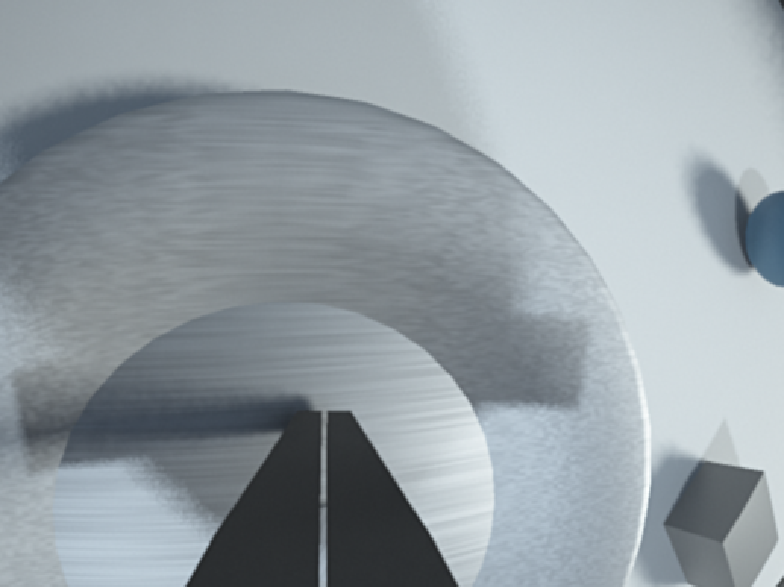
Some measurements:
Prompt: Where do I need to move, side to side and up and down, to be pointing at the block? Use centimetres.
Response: right: 13.9, down: 5.4

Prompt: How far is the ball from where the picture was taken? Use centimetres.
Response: 14.3

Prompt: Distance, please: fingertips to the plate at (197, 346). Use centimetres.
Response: 3.3

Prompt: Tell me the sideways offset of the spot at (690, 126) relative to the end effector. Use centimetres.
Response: right: 15.7

